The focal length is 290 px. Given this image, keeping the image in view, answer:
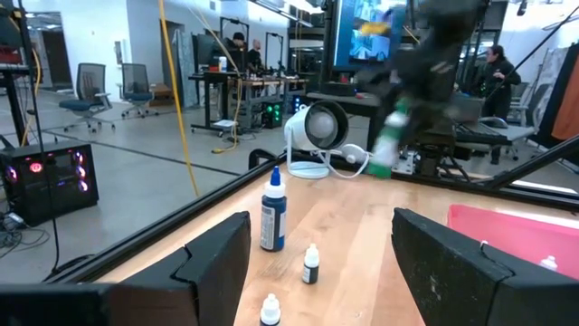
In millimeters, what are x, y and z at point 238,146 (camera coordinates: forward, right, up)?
(3395, -620, 227)

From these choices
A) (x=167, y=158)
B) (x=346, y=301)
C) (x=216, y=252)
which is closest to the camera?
(x=216, y=252)

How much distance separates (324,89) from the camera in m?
1.17

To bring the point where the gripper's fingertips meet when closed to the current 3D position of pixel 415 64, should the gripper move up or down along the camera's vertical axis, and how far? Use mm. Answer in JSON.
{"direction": "up", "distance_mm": 145}

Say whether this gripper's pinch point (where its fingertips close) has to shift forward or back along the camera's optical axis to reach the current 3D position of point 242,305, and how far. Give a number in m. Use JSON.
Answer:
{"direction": "forward", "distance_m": 0.198}

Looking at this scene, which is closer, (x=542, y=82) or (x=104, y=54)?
(x=542, y=82)

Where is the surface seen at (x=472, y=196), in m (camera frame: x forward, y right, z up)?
(0.626, 0.389, -0.067)

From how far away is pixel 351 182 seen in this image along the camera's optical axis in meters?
0.68

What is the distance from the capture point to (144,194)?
2.12 metres

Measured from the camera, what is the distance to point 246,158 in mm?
2974

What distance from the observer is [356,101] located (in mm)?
1063

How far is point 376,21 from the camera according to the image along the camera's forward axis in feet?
4.26

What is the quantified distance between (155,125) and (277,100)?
1797 millimetres

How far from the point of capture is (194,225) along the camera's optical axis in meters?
0.47

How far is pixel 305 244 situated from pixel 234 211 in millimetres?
156

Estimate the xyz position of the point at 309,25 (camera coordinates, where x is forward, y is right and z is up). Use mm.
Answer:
(4366, 267, 2094)

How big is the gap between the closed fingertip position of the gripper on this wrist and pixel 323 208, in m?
0.44

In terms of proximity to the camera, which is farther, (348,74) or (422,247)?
(348,74)

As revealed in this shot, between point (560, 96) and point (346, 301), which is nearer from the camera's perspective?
point (346, 301)

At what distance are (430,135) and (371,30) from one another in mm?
795

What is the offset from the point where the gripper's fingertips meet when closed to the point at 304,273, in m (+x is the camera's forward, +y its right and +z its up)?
(0.236, 0.005, -0.109)

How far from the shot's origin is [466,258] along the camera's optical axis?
67 millimetres

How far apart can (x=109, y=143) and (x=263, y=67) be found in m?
2.11

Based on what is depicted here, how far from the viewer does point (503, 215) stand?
53.6cm

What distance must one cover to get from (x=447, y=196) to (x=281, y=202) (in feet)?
1.37

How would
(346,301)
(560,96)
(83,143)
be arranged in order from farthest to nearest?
(560,96) → (83,143) → (346,301)

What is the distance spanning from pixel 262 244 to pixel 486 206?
1.520 ft
